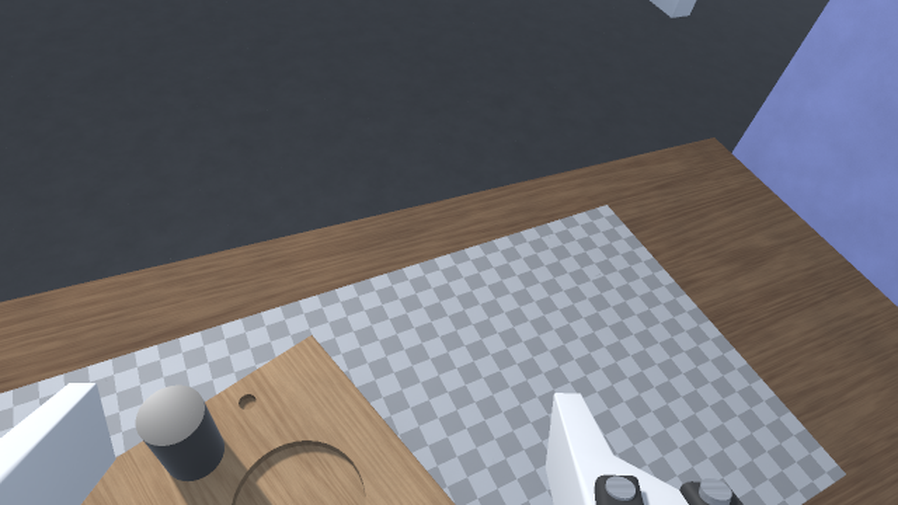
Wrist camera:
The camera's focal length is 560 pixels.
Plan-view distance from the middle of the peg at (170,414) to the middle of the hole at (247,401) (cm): 2.8
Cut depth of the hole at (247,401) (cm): 0.4
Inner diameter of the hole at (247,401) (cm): 0.7
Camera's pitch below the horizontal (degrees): 49
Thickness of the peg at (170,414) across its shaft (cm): 2.3
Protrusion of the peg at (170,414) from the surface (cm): 3.7
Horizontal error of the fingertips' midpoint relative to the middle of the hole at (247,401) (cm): 7.8
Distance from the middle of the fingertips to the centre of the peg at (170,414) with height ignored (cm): 7.5
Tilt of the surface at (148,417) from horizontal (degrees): 0
